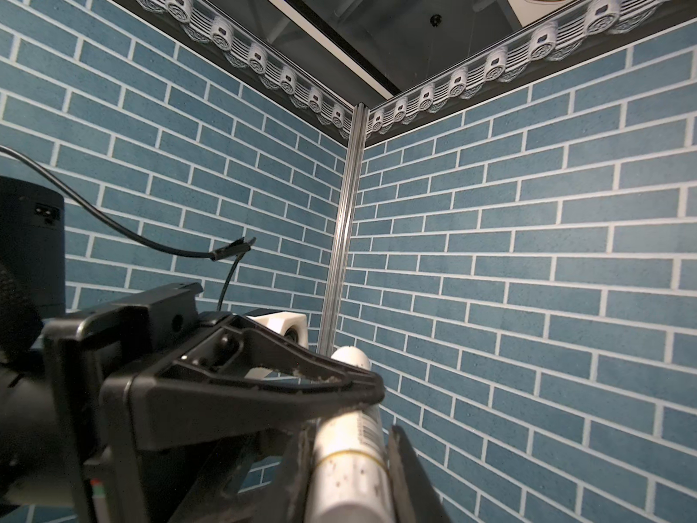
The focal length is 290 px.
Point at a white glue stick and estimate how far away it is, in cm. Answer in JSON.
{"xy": [351, 482], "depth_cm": 7.9}
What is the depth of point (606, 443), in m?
0.379
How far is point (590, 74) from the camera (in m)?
0.453
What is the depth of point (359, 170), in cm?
85.0
